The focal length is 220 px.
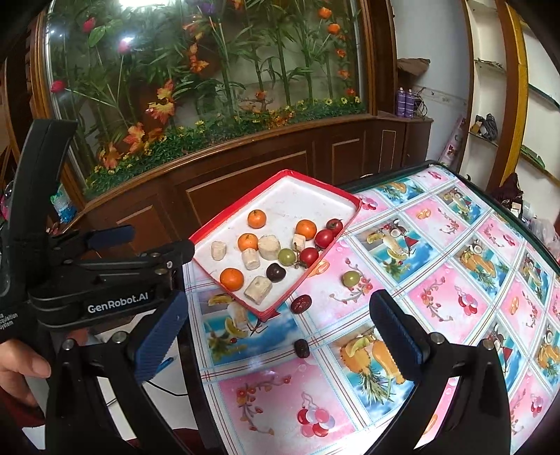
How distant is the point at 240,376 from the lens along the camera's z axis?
211mm

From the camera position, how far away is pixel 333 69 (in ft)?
3.189

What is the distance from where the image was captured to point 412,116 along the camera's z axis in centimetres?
112.3

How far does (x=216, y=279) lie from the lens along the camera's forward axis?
327 millimetres

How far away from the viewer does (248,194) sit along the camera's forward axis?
43.0 centimetres

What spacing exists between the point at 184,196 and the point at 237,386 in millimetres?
924

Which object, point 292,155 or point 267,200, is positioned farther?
point 292,155

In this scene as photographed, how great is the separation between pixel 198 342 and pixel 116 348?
0.219 meters

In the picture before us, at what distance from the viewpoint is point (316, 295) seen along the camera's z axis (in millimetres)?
296

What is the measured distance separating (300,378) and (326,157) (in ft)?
3.898

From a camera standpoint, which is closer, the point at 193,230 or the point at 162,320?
the point at 162,320

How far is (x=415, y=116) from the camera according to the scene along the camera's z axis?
1.169 m

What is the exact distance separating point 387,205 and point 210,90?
2.874 feet

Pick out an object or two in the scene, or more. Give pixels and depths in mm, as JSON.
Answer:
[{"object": "red-rimmed tray", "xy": [315, 199], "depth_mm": 445}, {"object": "green fruit", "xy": [351, 278], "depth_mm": 288}]

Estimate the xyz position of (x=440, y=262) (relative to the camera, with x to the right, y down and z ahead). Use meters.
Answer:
(0.286, 0.055, 0.296)

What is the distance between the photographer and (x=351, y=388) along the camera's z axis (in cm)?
19.0

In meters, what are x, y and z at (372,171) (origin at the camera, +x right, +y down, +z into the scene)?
(0.694, -0.435, 1.430)

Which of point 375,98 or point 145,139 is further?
point 375,98
